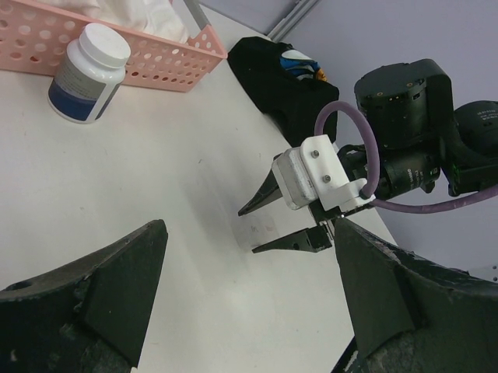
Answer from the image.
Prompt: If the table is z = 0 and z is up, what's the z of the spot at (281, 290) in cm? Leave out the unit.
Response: 0.0

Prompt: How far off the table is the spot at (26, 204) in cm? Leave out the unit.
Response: 0.0

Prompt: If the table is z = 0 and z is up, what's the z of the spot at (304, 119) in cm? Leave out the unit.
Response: 4.7

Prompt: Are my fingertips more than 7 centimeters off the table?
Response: yes

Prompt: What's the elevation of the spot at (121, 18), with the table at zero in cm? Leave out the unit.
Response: 8.2

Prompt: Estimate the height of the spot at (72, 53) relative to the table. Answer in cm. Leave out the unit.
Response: 6.4

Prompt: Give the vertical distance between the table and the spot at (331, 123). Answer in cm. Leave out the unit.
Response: 6.2

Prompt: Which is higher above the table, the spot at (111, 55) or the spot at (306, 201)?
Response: spot at (306, 201)

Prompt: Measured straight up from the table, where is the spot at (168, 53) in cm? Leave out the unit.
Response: 6.5

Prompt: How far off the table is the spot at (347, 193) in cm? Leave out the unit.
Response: 17.9

